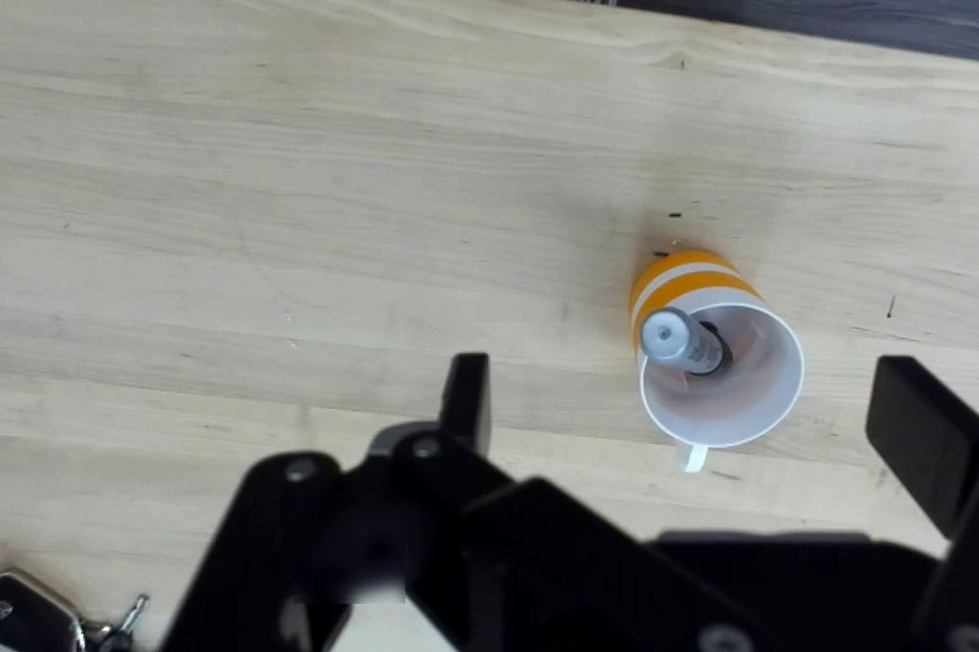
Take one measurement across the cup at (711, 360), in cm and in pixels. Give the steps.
Physical size ≈ 10.3 cm
Edge pixels: (648, 265), (762, 435)
Size in the image = √((762 − 648)² + (435 − 265)²) = 205 px
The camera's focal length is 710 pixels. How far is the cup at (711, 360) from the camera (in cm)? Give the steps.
Depth = focal length × physical size / size in the image = 710 × 10.3 / 205 = 35.7 cm
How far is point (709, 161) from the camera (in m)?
0.358
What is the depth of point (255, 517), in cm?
9.6
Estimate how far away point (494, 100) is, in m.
0.346
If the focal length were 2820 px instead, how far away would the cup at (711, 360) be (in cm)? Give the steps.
Depth = focal length × physical size / size in the image = 2820 × 10.3 / 205 = 141.7 cm
